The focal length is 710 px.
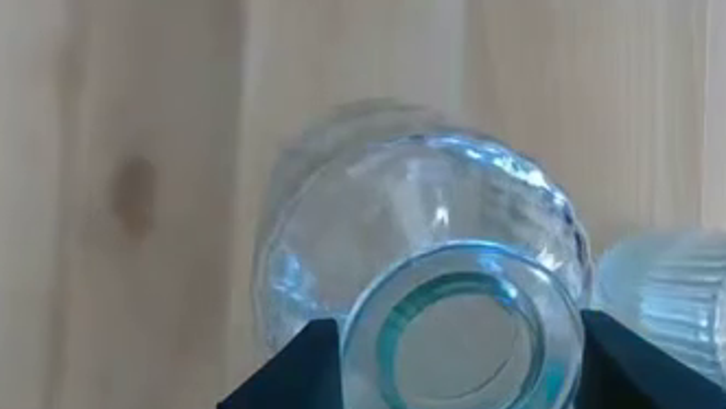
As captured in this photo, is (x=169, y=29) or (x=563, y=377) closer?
(x=563, y=377)

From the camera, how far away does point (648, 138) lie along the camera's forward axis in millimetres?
300

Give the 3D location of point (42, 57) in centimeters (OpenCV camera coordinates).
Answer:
(-13.9, -6.3, 31.3)

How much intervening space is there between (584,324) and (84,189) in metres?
0.263

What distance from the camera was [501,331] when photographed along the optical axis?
0.101 metres

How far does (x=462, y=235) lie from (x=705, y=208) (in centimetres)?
28.1

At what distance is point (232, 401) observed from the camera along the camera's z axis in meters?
0.076

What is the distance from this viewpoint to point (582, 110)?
297 millimetres

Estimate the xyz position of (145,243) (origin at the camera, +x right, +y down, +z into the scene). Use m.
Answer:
(-0.095, 0.017, 0.313)

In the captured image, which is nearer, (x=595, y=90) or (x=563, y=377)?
(x=563, y=377)

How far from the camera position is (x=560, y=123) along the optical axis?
296 mm

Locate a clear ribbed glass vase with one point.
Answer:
(425, 326)

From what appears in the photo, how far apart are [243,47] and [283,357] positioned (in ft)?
0.840

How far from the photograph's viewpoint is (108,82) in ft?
1.037

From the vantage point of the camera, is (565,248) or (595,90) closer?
(565,248)

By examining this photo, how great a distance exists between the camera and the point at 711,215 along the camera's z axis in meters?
0.349

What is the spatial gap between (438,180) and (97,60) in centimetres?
24.4

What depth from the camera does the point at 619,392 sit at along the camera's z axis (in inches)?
3.13
